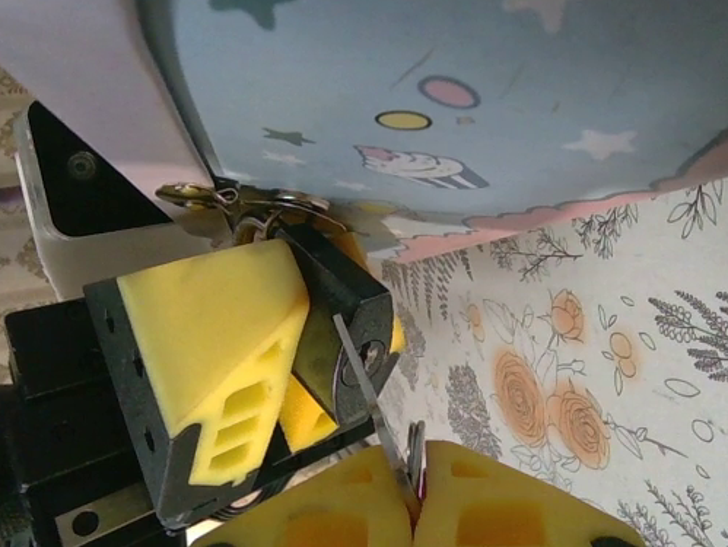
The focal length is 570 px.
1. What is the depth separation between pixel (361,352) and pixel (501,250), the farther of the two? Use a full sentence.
The distance from the camera to pixel (501,250) exceeds that to pixel (361,352) by 112 mm.
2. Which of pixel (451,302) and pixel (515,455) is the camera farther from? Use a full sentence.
Of pixel (451,302) and pixel (515,455), the more distant from the viewpoint is pixel (451,302).
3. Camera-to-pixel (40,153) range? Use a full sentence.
The camera sees pixel (40,153) at a depth of 171 mm.
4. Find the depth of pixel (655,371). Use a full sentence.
Relative to the camera, pixel (655,371) sits at a depth of 150 mm.
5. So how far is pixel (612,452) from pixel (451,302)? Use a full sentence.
The real-world distance between pixel (612,452) and pixel (451,302) is approximately 119 mm.
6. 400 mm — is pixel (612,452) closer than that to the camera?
yes
